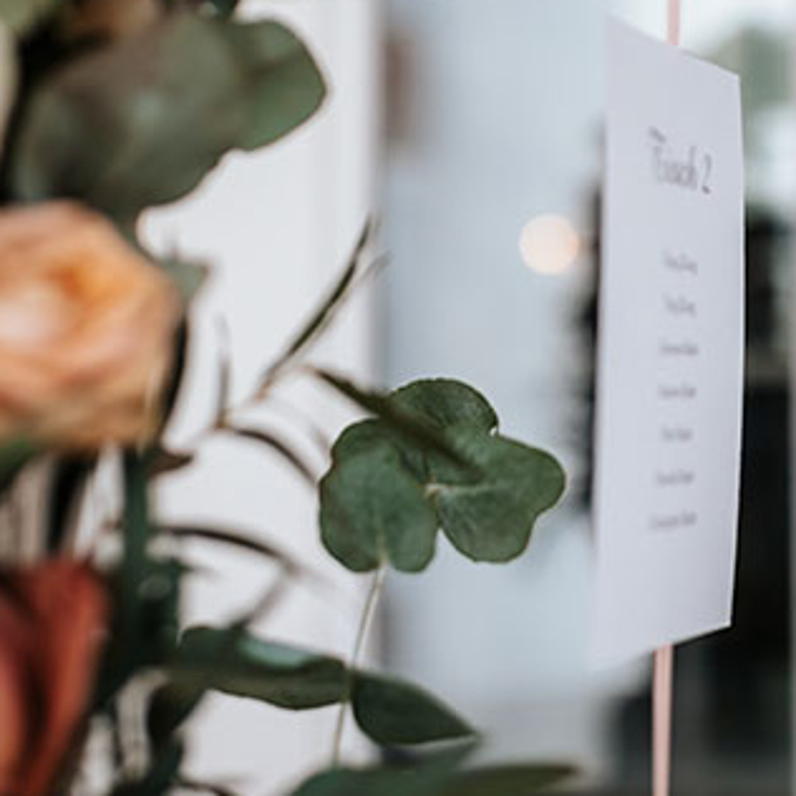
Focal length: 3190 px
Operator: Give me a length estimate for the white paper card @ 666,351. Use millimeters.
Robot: 152
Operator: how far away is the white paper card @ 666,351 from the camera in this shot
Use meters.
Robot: 0.815
